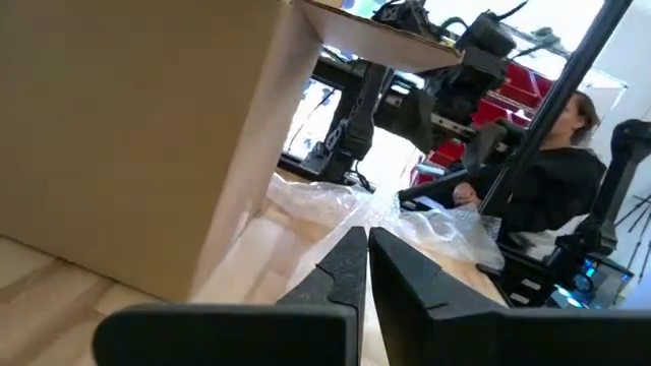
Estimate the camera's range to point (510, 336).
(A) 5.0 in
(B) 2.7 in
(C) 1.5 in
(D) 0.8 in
C
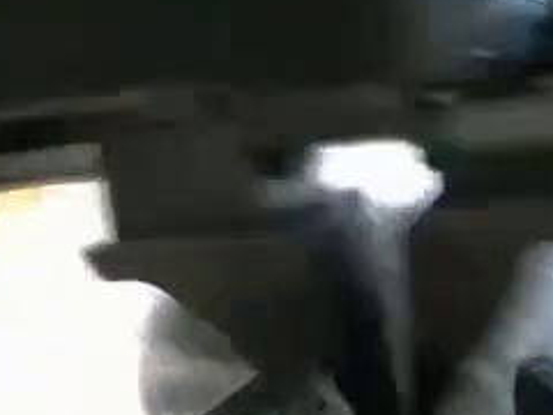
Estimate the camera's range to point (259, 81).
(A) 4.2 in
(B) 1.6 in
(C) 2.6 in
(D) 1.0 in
C
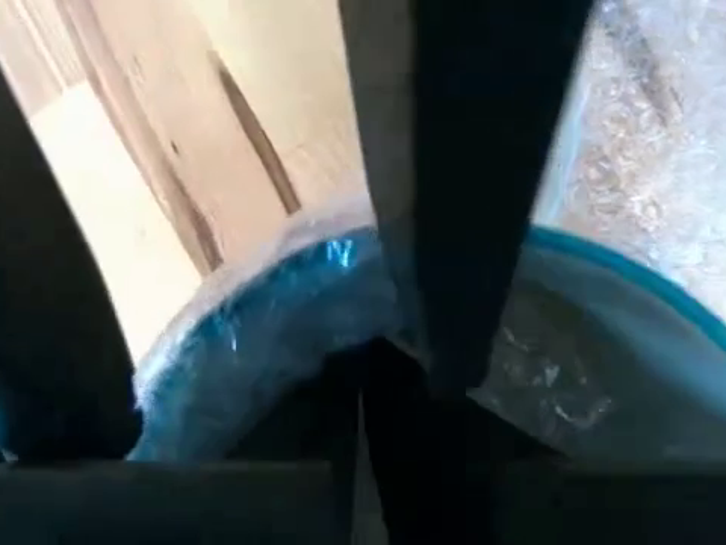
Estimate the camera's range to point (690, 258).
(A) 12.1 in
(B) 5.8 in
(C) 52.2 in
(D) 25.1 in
B
